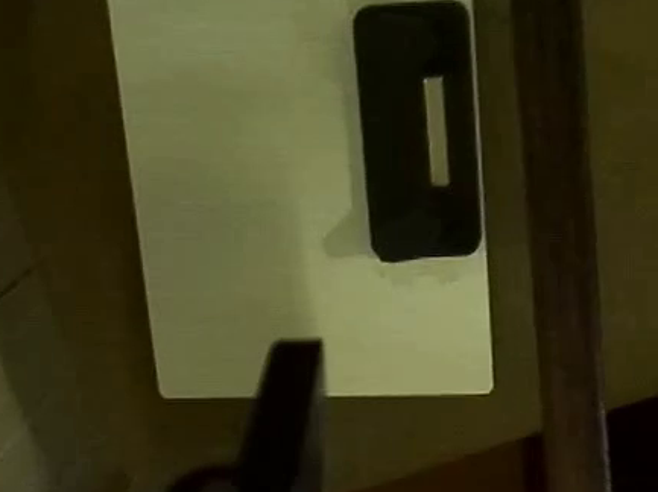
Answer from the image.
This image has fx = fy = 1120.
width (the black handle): 60 mm
